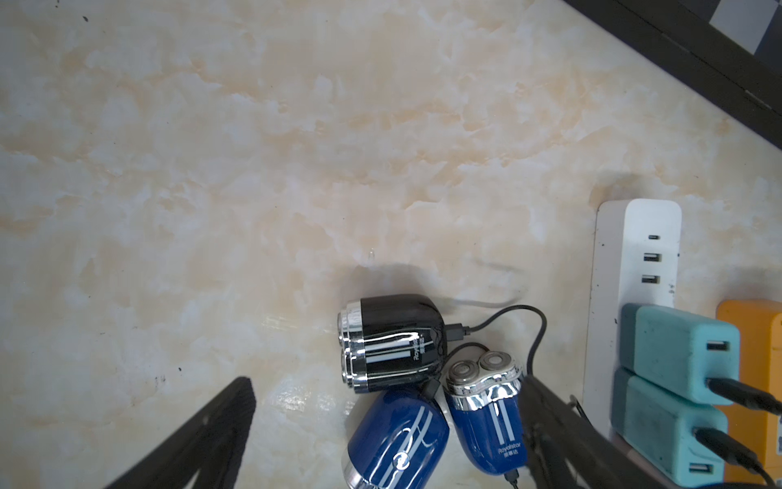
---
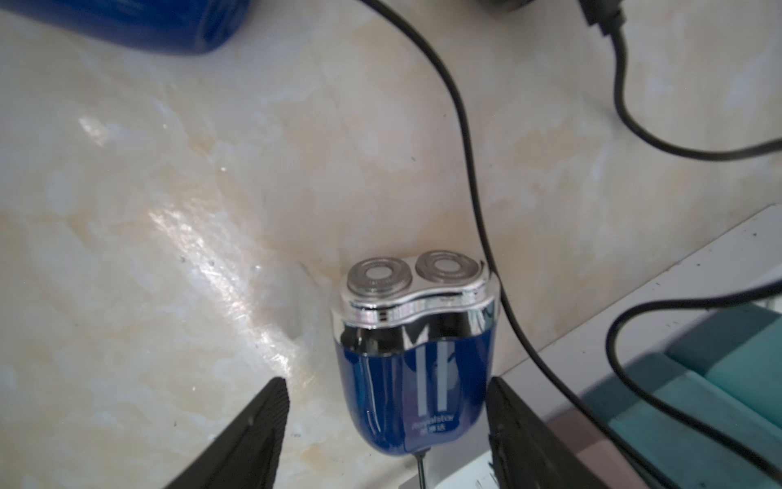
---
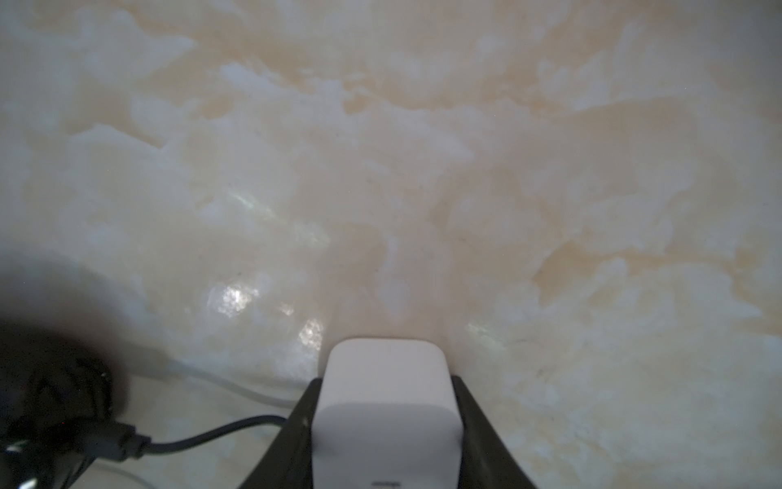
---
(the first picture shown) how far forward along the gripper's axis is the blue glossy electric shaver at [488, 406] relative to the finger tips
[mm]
About 46 millimetres, forward only.
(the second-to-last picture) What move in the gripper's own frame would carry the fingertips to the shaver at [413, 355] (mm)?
The move is 7 millimetres to the right, 23 millimetres up and 5 millimetres back.
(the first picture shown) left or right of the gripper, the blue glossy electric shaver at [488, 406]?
From what I can see, right.
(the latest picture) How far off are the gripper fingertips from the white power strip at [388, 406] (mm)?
Around 28 millimetres to the white power strip at [388, 406].
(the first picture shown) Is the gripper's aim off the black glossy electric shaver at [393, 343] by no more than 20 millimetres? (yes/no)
no
